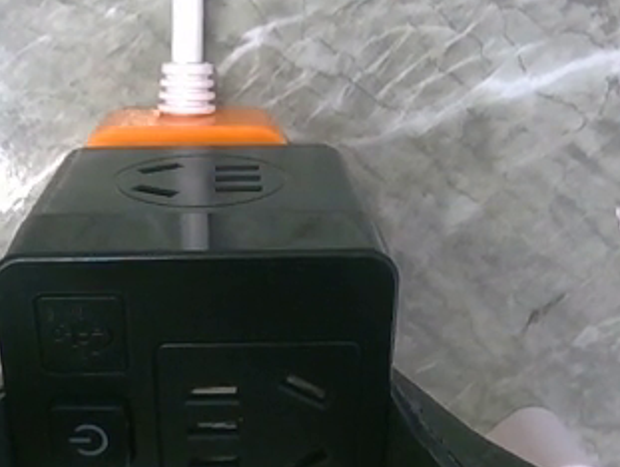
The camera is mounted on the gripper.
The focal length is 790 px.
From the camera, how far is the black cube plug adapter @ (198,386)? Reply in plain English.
Close to 117 millimetres.

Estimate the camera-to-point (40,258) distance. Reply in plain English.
The camera is 109 millimetres from point (40,258).

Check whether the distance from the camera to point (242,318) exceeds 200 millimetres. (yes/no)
no

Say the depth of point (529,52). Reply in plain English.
Looks like 206 millimetres.

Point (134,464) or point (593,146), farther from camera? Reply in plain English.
Point (593,146) is deeper.

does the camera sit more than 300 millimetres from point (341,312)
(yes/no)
no

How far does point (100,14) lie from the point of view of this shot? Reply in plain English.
192 millimetres, roughly.

